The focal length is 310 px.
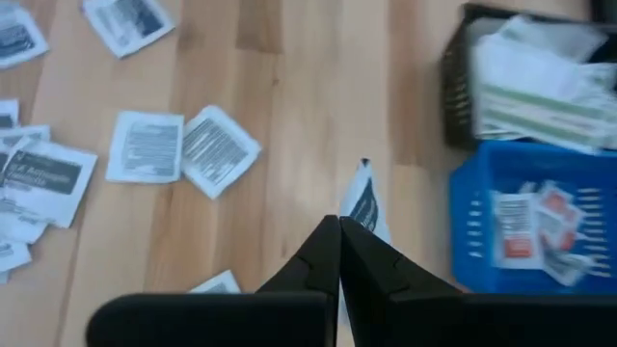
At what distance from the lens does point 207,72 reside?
24.3 centimetres

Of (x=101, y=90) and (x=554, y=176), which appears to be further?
(x=554, y=176)

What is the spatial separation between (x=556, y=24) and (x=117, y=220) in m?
0.353

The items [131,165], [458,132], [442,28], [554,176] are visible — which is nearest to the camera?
[131,165]

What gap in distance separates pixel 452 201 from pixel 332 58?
6.14 inches

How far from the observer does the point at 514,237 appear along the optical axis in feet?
0.833

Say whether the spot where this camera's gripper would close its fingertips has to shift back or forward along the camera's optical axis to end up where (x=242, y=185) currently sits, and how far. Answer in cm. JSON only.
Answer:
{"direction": "forward", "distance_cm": 12.3}

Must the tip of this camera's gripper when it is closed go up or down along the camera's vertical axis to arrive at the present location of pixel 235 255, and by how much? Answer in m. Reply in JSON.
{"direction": "down", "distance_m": 0.039}

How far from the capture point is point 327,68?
26.3 cm

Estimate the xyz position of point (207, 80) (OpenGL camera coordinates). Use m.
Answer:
(-0.078, 0.073, -0.242)

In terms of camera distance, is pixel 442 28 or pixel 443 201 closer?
pixel 443 201

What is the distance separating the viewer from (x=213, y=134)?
0.765 ft

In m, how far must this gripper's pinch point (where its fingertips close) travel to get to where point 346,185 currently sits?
0.140

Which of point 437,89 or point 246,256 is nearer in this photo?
point 246,256

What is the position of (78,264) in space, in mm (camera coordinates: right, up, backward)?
(-151, -59, -203)

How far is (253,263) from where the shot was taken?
0.224m

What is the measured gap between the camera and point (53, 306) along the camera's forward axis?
19.7 cm

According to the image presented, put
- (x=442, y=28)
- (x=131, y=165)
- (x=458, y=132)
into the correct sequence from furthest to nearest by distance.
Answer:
(x=442, y=28), (x=458, y=132), (x=131, y=165)

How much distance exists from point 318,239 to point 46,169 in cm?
20.6

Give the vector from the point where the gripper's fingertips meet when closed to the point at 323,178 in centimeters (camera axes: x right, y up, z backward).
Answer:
(0.1, 1.5, -13.6)

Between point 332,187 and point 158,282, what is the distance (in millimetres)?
139

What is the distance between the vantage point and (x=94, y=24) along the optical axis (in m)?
0.233

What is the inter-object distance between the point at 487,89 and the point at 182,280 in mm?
265

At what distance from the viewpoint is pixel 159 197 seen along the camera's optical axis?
0.220m

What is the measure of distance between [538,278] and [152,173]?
317mm

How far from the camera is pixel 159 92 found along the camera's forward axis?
23.3 centimetres

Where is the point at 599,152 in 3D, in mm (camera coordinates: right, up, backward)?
(209, 16, -224)
